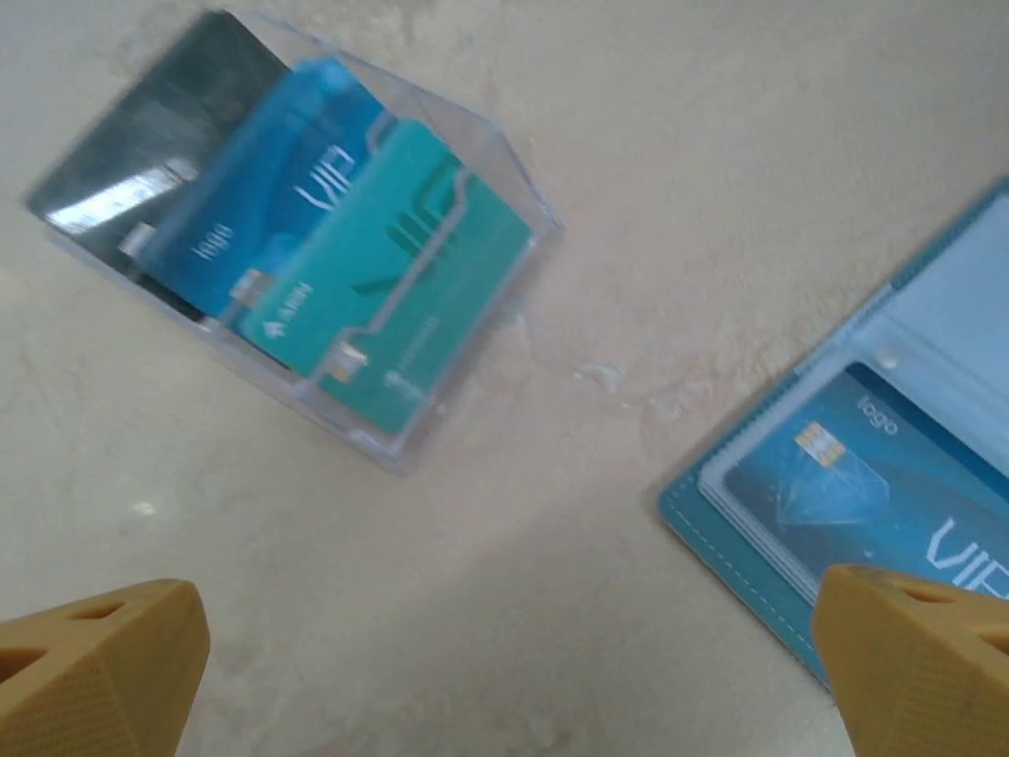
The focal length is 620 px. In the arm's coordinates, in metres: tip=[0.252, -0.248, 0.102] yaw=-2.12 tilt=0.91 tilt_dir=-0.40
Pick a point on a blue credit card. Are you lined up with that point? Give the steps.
Blue credit card: at (300, 153)
Going straight down, the gripper lands at: (560, 629)
Offset right in the picture ≈ -0.071 m
Offset up in the picture ≈ 0.136 m
Picture right, in the arm's axes = (cos(yaw), sin(yaw)) = (cos(-2.12), sin(-2.12)) = (-0.522, -0.853)
Picture up, in the arm's axes = (-sin(yaw), cos(yaw)) = (0.853, -0.522)
Move = offset right × picture right + offset up × picture up = -0.071 × (-0.522, -0.853) + 0.136 × (0.853, -0.522) = (0.153, -0.010) m
Target = tip + move = (0.252, -0.248) + (0.153, -0.010) = (0.405, -0.258) m
Distance to move = √(0.153² + (-0.010)²) = 0.153 m
Lined up (within 0.02 m)? 0.153 ≥ 0.02, so no
